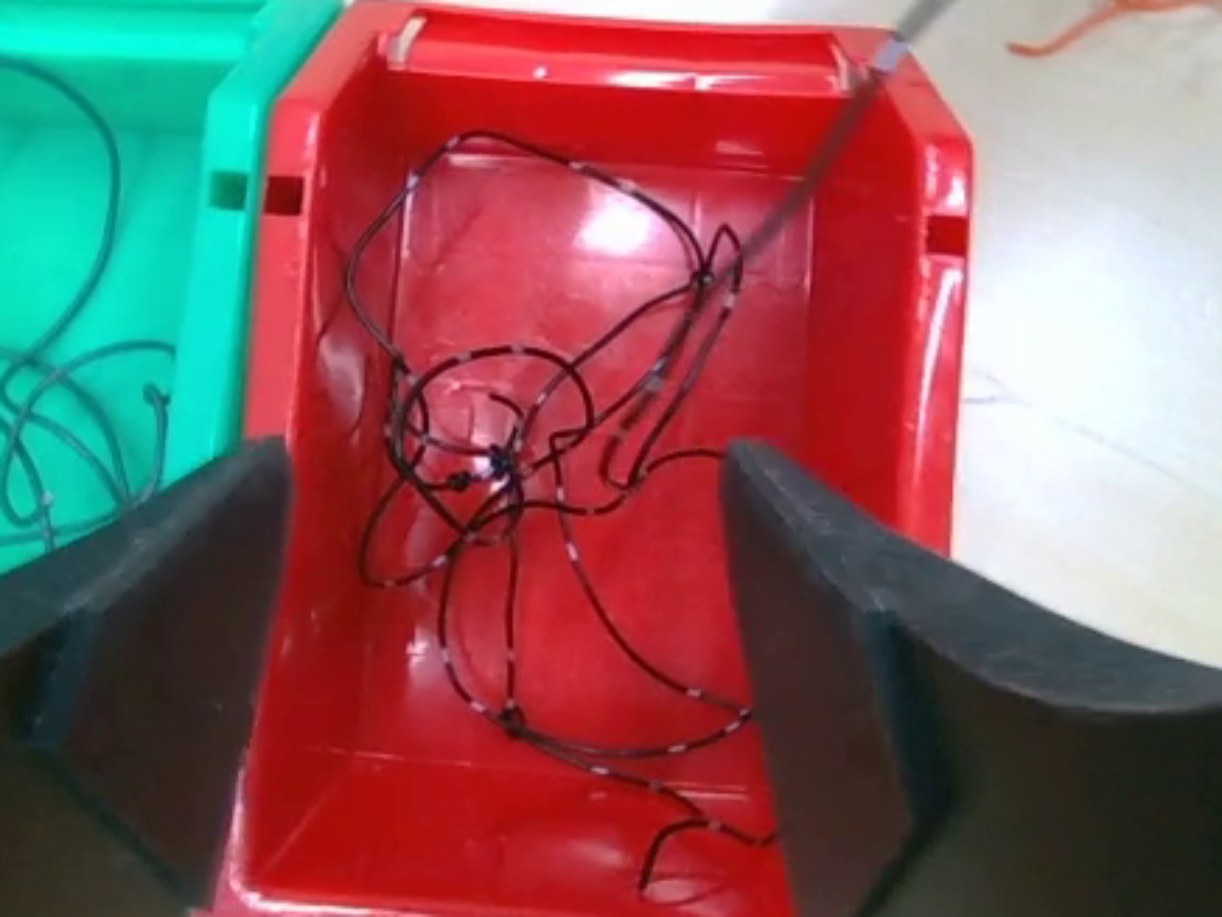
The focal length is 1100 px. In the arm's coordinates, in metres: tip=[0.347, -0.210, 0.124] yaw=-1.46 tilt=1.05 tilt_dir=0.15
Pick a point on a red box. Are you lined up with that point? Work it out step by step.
Red box: pixel (399, 828)
Spot straight below the gripper: (555, 481)
Offset right in the picture ≈ -0.026 m
Offset up in the picture ≈ -0.065 m
Picture right, in the arm's axes = (cos(yaw), sin(yaw)) = (cos(-1.46), sin(-1.46)) = (0.111, -0.994)
Picture up, in the arm's axes = (-sin(yaw), cos(yaw)) = (0.994, 0.111)
Move = offset right * picture right + offset up * picture up = -0.026 * (0.111, -0.994) + (-0.065) * (0.994, 0.111) = (-0.067, 0.019) m
New position = tip + move = (0.347, -0.210) + (-0.067, 0.019) = (0.280, -0.191) m
Length of the move = sqrt((-0.067)^2 + 0.019^2) = 0.070 m
Lined up (within 0.02 m)? 0.070 >= 0.02, so no
